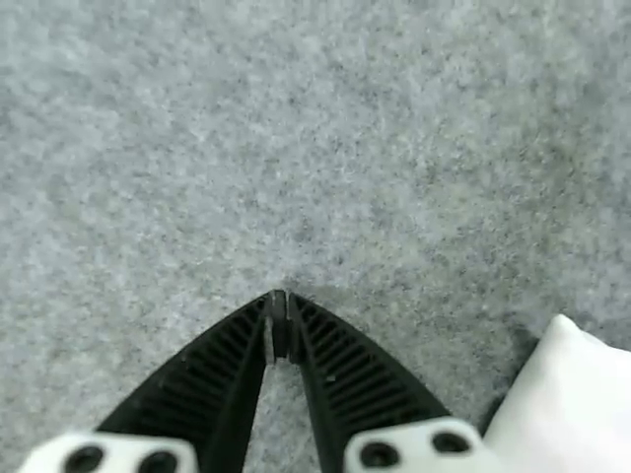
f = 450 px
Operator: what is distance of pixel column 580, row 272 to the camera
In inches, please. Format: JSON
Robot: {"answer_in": 5.1}
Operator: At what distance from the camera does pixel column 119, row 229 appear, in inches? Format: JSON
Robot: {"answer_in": 4.8}
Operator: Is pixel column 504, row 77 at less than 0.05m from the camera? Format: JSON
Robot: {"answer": false}
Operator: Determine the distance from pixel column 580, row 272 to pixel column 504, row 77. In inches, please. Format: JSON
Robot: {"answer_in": 2.4}
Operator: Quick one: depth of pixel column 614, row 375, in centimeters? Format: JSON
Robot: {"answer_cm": 12.1}
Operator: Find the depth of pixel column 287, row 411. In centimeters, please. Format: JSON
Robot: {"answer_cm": 13.0}
